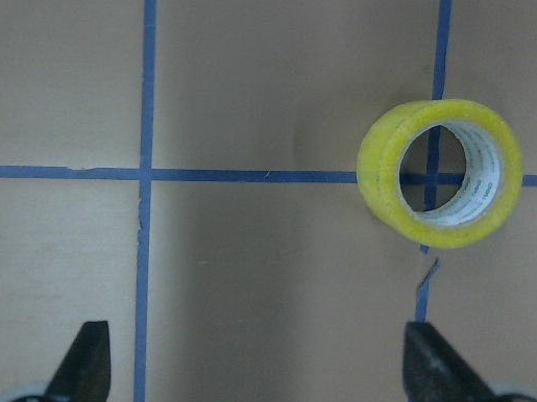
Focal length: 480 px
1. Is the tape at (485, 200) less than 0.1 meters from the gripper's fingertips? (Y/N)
N
